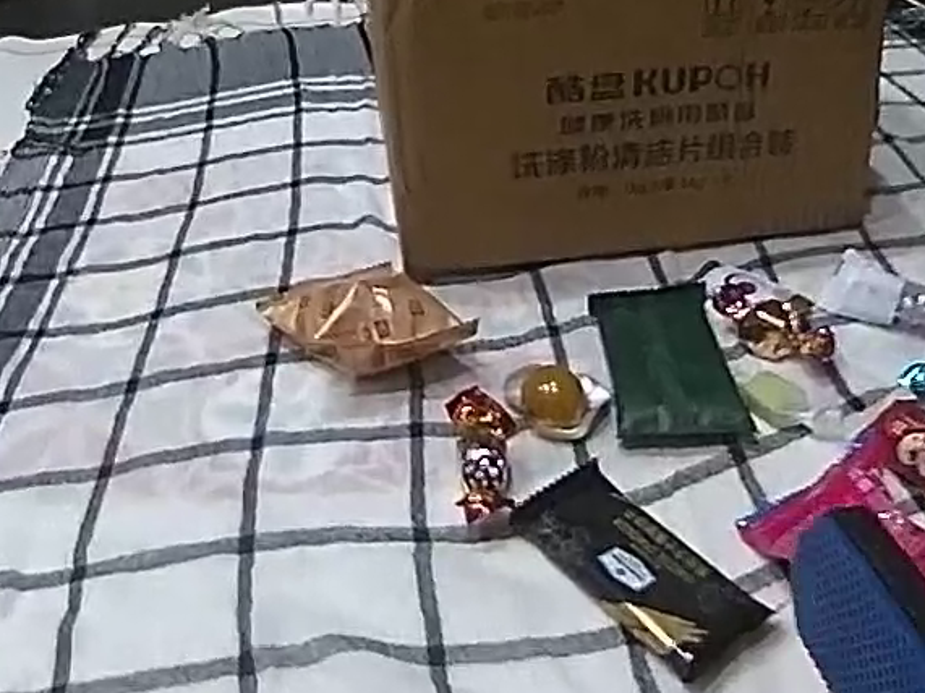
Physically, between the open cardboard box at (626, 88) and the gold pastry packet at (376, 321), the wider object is the open cardboard box.
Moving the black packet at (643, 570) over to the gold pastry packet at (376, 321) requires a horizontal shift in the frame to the left.
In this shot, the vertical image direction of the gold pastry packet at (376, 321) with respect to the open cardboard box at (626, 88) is down.
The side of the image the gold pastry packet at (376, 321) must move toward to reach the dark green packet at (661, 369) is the right.
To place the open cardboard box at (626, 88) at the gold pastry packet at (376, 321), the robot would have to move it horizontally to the left in the image.
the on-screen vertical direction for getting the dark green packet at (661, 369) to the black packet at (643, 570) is down
